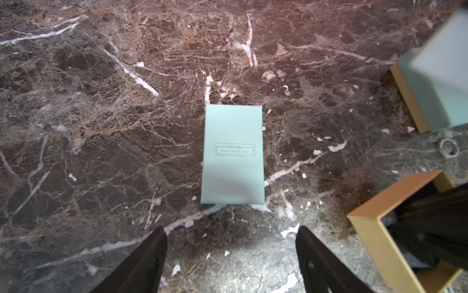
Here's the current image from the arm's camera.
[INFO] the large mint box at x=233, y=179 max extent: 8 cm
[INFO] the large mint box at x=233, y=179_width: 5 cm
